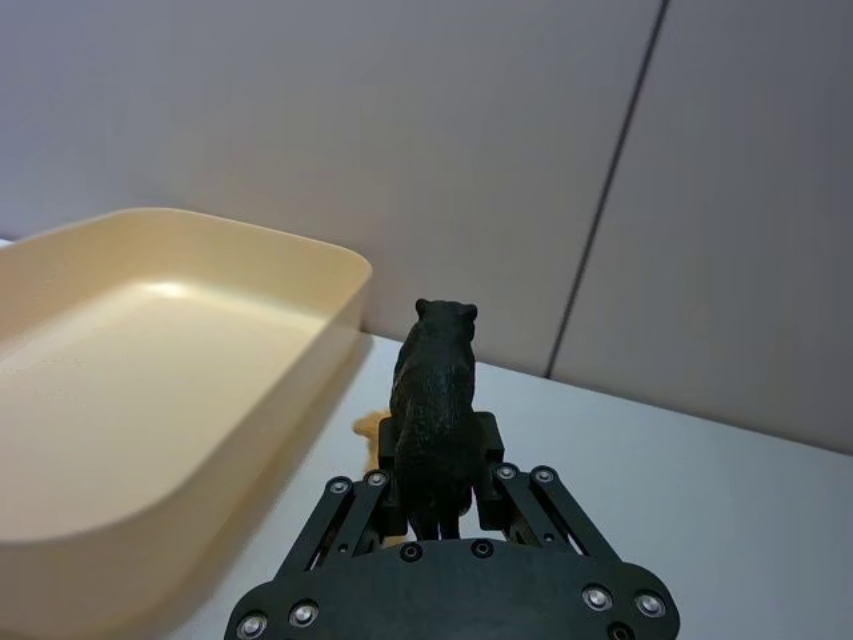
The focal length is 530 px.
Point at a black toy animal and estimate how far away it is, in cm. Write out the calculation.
Pixel: (440, 434)
Edges: (394, 421), (474, 416)
Span in pixels = √((474 - 394)² + (421 - 416)²) = 80 px
True span ≈ 2.4 cm
Depth = focal length × true span / span in pixels = 530 × 2.4 / 80 = 15.9 cm
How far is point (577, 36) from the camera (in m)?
0.368
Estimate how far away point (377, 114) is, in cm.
42.4
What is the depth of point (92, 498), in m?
0.306
